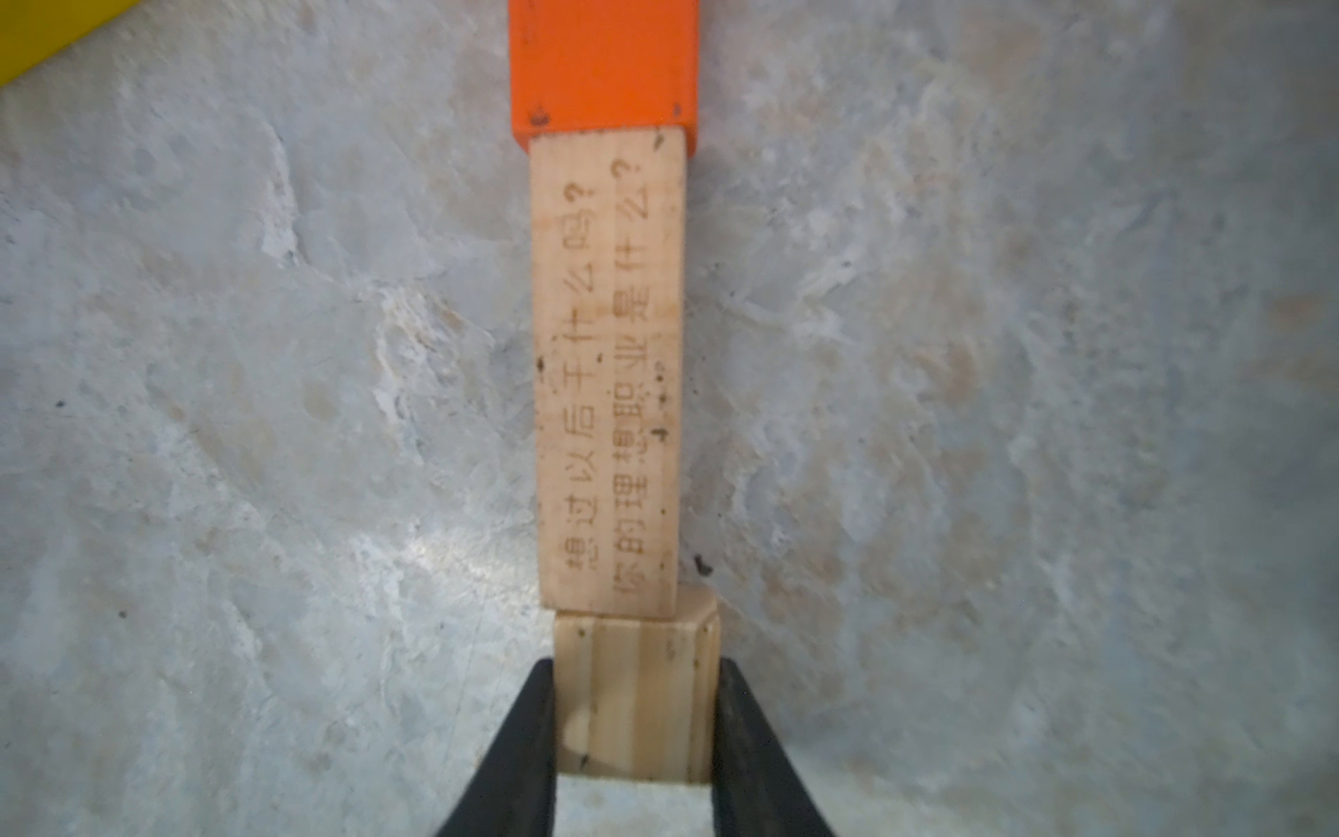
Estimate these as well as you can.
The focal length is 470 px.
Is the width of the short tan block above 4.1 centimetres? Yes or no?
no

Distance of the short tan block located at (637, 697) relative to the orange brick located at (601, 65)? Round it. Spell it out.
ten centimetres

